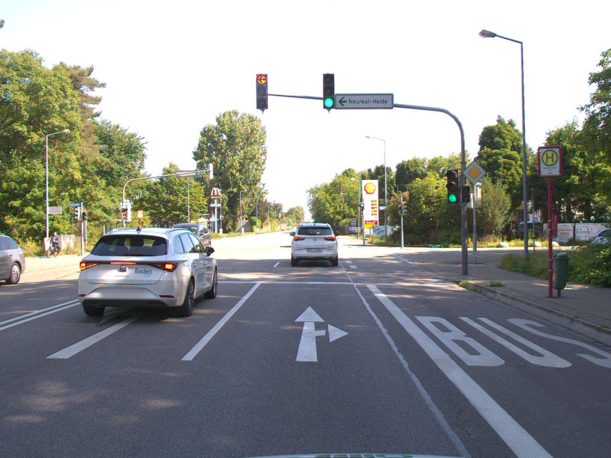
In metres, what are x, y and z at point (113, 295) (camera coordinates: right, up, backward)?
(-2.94, -0.97, -9.57)

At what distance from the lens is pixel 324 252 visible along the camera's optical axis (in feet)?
75.4

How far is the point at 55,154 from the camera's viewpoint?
49761 millimetres

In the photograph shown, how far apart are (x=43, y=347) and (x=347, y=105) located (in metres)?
14.8

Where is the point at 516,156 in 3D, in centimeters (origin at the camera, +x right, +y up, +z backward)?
(1713, 561, -4947)

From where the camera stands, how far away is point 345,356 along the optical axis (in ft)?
23.9

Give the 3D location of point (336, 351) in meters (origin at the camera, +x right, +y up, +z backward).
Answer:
(0.38, -1.44, -7.60)

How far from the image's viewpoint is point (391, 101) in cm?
2073

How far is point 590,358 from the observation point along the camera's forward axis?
7400 mm

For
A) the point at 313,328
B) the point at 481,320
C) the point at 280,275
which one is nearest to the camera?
the point at 313,328

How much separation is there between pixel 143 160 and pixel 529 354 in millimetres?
74214

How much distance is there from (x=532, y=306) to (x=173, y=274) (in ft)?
22.6

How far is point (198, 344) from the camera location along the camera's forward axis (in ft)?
26.1

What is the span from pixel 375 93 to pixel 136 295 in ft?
43.8

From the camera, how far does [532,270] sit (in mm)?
21178

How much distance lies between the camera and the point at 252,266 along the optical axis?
23.3 metres

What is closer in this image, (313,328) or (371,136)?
(313,328)

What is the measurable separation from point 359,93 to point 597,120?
634 inches

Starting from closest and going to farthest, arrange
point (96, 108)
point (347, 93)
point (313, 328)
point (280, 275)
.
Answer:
point (313, 328) < point (280, 275) < point (347, 93) < point (96, 108)

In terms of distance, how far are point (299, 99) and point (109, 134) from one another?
195 ft

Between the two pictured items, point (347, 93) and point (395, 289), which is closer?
point (395, 289)

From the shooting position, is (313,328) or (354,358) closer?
(354,358)

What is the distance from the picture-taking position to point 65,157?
50164 mm
